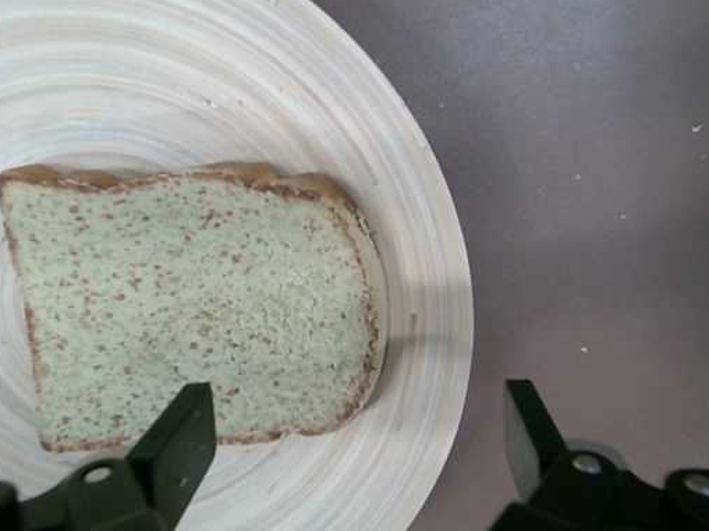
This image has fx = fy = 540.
How do I get my jaws over to the plate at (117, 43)? Need all three directions. -> 0.086 m to the left, then 0.111 m up, then 0.039 m forward
Does the end effector have to travel left to line up with the bread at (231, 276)? -> yep
So how far away from us is the bread in this picture? -> 0.201 m
